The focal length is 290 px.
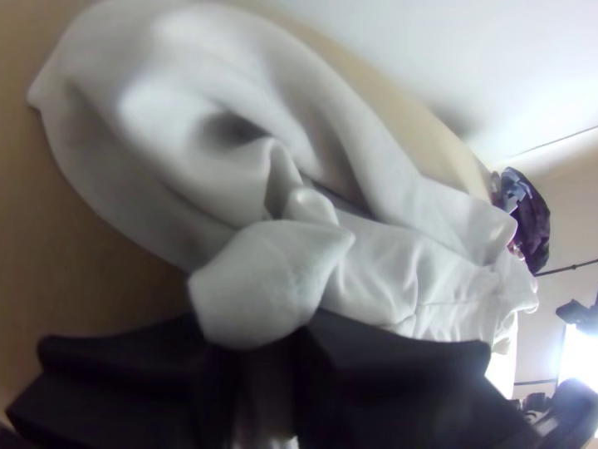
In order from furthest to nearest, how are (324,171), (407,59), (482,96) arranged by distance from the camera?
(482,96)
(407,59)
(324,171)

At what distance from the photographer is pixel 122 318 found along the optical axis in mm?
82

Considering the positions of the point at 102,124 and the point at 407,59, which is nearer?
the point at 102,124

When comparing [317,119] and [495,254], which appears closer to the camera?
[317,119]

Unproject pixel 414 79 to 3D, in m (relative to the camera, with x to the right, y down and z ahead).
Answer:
(0.236, -0.283, 0.482)

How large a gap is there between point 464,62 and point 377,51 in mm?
194

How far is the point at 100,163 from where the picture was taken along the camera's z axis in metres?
0.086

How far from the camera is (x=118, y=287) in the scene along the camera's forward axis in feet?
0.276

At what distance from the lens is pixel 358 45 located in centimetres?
38.0

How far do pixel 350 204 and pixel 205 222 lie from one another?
9.9 centimetres

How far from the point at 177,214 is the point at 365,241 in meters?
0.106

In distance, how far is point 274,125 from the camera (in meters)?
0.145

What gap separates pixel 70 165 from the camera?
79 mm

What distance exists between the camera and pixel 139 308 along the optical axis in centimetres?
8.7

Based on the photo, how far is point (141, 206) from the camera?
9.4cm

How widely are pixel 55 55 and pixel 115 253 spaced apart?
99 mm

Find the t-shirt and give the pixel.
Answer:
(266, 275)

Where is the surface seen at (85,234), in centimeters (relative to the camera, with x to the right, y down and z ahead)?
(-7.4, 0.3, 8.0)
